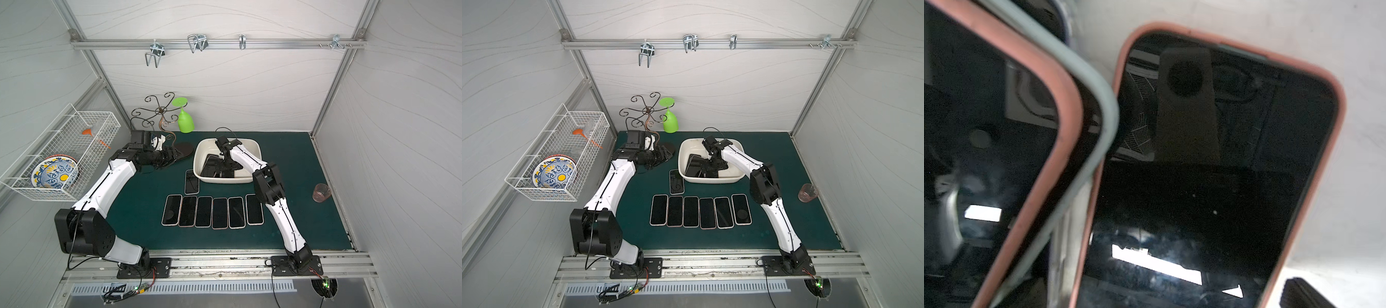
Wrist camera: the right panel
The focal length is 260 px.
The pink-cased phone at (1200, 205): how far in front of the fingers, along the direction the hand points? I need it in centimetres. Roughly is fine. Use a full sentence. Only counting the approach direction, the pink-cased phone at (1200, 205) is forward of the fingertip plane by 2 centimeters.
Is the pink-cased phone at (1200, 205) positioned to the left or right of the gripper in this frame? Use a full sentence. Relative to the gripper, the pink-cased phone at (1200, 205) is on the right.
